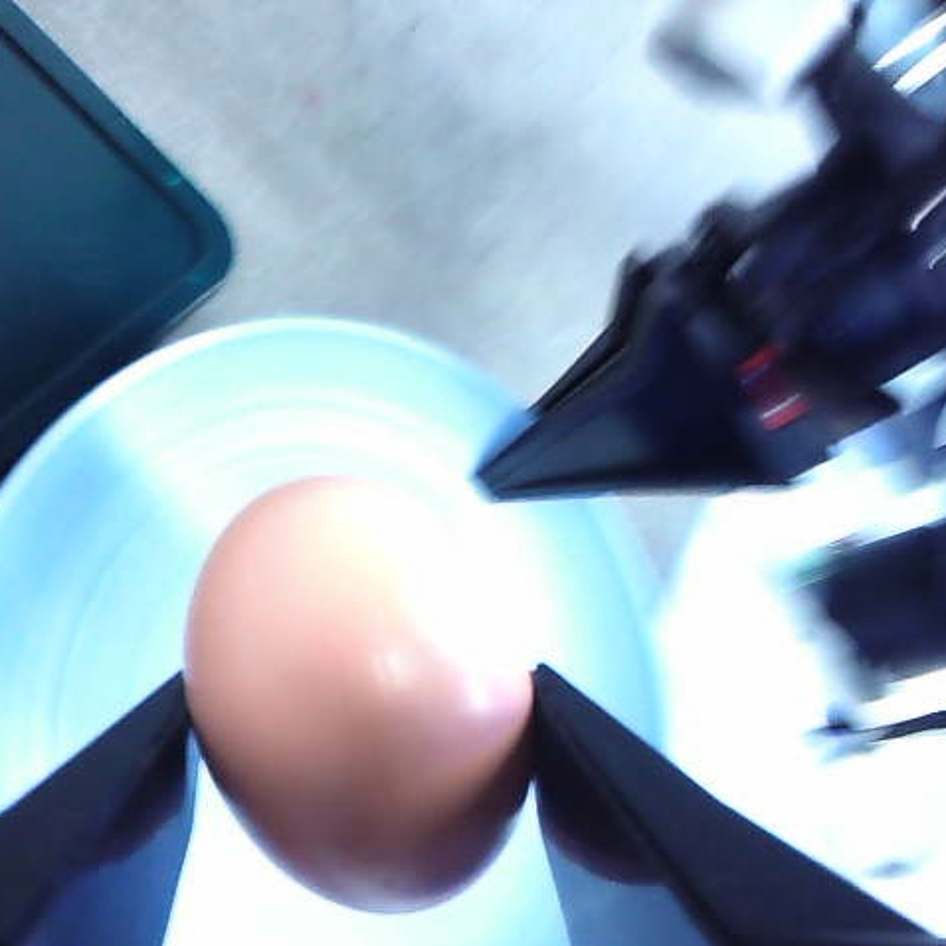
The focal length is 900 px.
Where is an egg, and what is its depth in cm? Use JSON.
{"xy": [359, 703], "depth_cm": 10.0}
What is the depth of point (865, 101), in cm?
19.9
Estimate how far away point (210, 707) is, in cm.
10.8
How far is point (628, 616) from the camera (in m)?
0.266
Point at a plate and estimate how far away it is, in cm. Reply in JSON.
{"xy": [60, 622], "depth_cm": 25.0}
